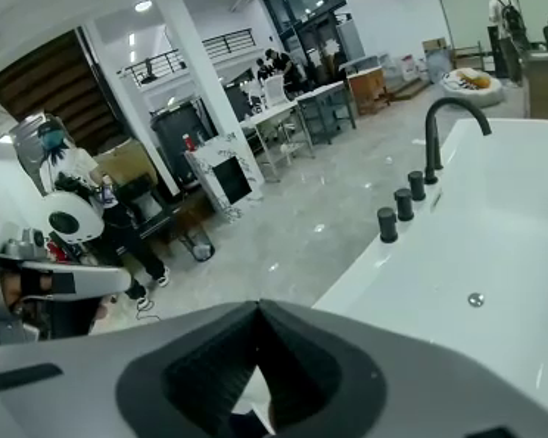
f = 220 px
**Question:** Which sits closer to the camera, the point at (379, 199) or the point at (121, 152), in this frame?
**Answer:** the point at (379, 199)

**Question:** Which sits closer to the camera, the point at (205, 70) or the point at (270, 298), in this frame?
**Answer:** the point at (270, 298)

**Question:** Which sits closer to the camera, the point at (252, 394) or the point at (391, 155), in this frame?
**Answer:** the point at (252, 394)

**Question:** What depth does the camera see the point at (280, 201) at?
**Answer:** 224 cm

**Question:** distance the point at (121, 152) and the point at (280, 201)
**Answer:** 171 cm

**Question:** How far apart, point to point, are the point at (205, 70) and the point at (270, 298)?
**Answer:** 236 cm

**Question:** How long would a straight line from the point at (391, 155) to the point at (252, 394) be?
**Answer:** 234 cm

